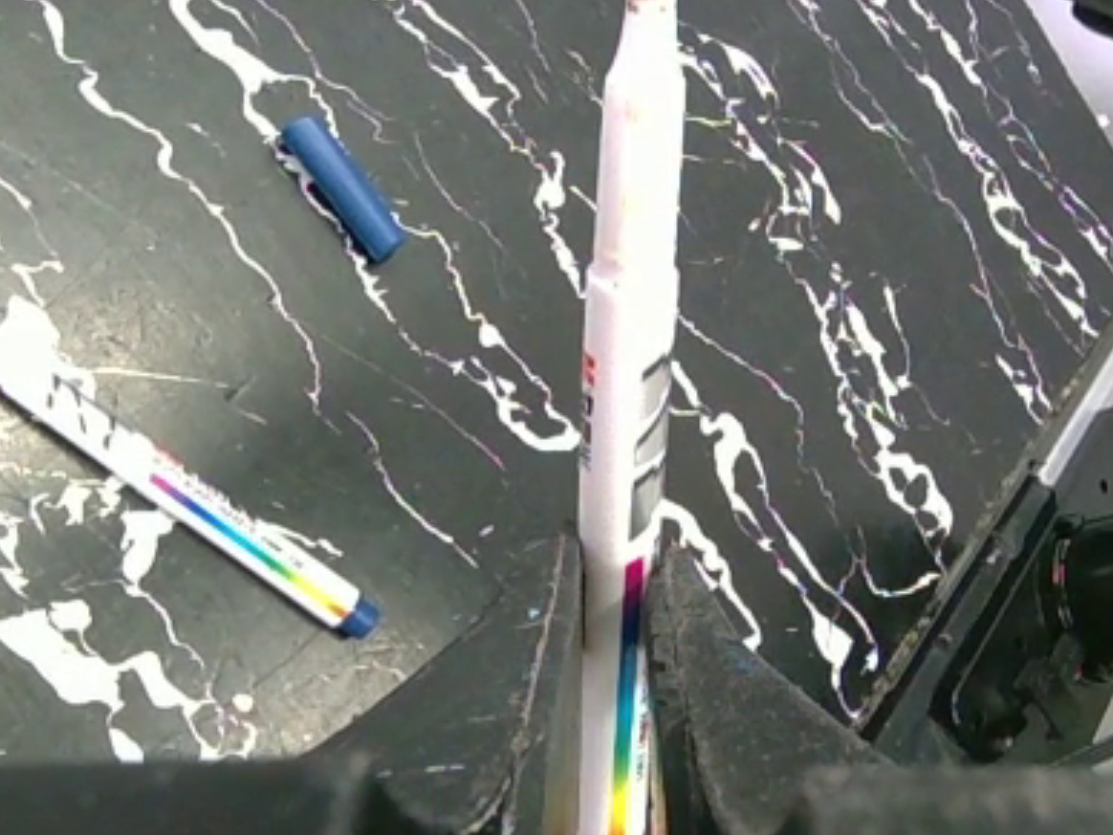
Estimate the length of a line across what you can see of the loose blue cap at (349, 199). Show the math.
Actual span ≈ 4.3 cm
Edges: (293, 122), (392, 256)
Apparent span = √((392 − 293)² + (256 − 122)²) = 167 px
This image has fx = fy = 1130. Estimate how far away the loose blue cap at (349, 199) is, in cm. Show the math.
Depth = focal length × actual span / apparent span = 1130 × 4.3 / 167 = 29.1 cm
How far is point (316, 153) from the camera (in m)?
0.30
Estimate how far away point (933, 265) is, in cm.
46.4
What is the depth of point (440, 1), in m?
0.35
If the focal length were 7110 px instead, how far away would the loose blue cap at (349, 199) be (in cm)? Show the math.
Depth = focal length × actual span / apparent span = 7110 × 4.3 / 167 = 183.1 cm
